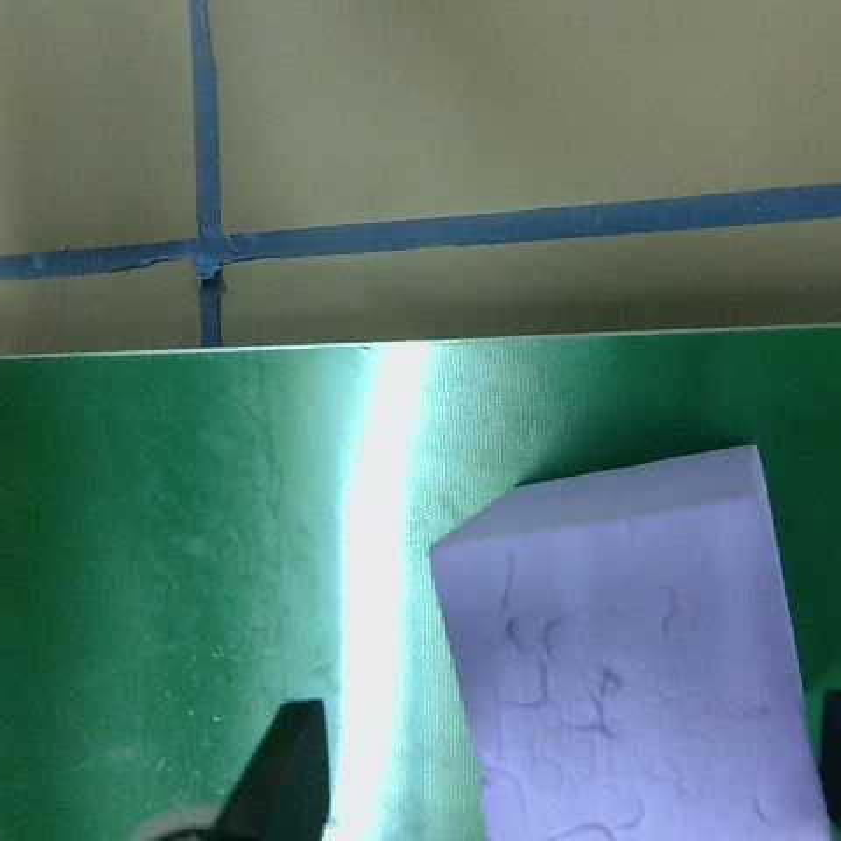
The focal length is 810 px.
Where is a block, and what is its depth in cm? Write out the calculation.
Location: (628, 647)
Endpoints: (463, 702), (794, 641)
Apparent size = √((794 − 463)² + (702 − 641)²) = 337 px
True size ≈ 5.9 cm
Distance from the camera = focal length × true size ÷ apparent size = 810 × 5.9 ÷ 337 = 14.2 cm
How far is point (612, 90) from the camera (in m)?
0.26
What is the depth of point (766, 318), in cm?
24.8
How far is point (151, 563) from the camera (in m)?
0.23
